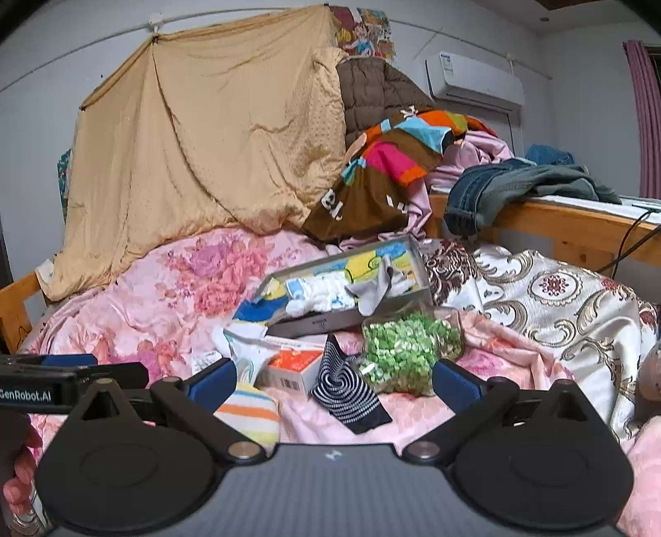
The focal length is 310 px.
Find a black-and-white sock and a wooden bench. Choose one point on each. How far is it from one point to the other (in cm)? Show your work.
Black-and-white sock: pixel (347, 390), depth ≈ 33.5 cm
Wooden bench: pixel (578, 227), depth ≈ 37.1 cm
Offset in the image plane ≈ 43.6 cm
Depth offset = 37.1 - 33.5 = 3.6 cm
Total distance = √(offset in the image plane² + depth offset²) = √(43.6² + 3.6²) = 43.7 cm
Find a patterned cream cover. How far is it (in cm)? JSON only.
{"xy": [558, 298], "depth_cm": 34.2}
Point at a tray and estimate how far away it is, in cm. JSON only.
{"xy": [318, 322], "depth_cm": 49.7}
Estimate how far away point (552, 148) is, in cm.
191.3
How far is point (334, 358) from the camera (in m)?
0.392
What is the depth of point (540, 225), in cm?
44.7
